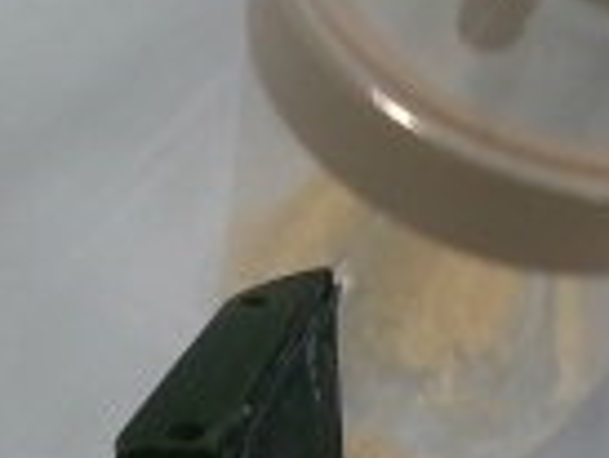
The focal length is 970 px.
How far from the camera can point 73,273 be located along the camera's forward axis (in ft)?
0.67

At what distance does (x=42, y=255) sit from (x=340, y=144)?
0.349ft

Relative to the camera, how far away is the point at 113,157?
22.2 cm

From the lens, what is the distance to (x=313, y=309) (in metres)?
0.10

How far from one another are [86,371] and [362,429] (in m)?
0.05

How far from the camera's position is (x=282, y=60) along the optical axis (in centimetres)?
11.8

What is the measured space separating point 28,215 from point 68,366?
0.04 metres

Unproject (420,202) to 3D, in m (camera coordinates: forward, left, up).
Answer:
(0.112, -0.014, 0.003)

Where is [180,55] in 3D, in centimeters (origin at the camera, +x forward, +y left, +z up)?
(24.2, 2.7, 4.0)

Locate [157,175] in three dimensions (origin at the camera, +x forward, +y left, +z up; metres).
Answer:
(0.220, 0.030, 0.011)

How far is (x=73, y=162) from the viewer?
0.719ft

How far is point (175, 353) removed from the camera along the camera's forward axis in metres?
0.20

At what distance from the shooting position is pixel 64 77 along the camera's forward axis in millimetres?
233

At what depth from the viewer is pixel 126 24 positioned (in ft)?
0.80

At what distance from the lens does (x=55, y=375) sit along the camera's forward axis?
0.19 m
